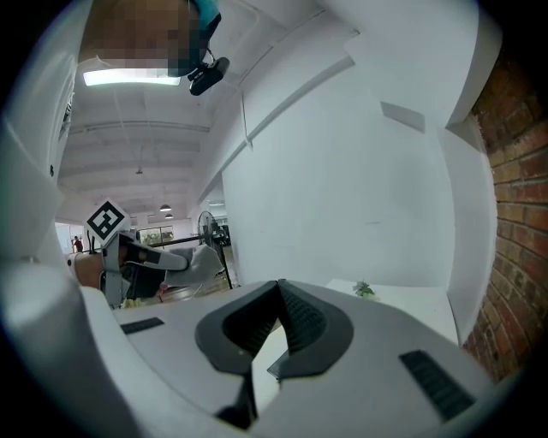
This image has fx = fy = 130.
real distance point [194, 225] to point [236, 156]:
385.3 cm
foreground pick, point [358, 254] vs point [235, 104]:
Point [358, 254]
point [236, 156] camera distance:
170.5 cm
deeper object, point [194, 225] vs point [368, 240]:
Point [194, 225]
viewer distance to point [361, 273]:
65.7 cm
sensor-to-point [354, 257] distance:
69.7 cm
